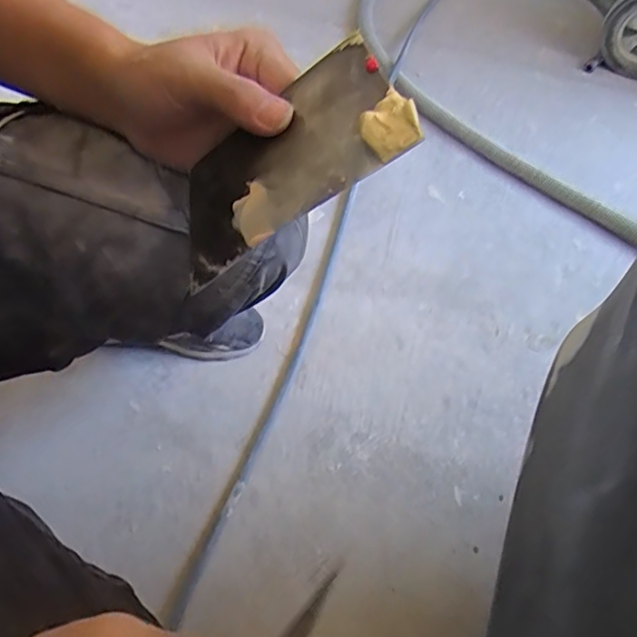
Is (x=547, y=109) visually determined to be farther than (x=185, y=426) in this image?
Yes

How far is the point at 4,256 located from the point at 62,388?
1.368 feet

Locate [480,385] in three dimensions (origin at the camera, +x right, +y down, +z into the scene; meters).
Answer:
(0.231, 0.095, 0.799)

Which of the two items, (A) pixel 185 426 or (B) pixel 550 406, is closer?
(B) pixel 550 406

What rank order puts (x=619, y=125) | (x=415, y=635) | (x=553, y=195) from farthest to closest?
(x=619, y=125) > (x=553, y=195) > (x=415, y=635)

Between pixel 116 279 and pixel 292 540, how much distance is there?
43.2 centimetres

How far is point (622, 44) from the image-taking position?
4.119 ft

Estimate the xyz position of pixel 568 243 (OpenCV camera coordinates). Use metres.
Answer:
(0.433, -0.130, 0.971)

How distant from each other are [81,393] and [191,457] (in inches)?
6.77

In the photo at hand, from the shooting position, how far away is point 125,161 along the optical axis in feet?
1.14

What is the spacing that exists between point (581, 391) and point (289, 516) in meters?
0.46

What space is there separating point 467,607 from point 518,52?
3.861 ft

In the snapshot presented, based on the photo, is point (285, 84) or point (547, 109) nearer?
point (285, 84)

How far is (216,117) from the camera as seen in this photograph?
27.8 cm

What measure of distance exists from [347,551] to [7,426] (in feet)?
1.45

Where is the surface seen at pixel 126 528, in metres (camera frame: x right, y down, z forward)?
(-0.222, 0.243, 0.649)

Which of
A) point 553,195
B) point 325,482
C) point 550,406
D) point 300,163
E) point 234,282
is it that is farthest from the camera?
point 553,195

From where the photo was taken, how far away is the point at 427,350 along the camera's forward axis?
827mm

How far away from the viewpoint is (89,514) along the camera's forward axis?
651mm

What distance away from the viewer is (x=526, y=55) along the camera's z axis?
127.3 centimetres

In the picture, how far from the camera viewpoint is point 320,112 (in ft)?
0.86

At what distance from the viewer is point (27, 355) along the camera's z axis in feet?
1.36

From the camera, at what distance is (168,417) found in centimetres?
73.4
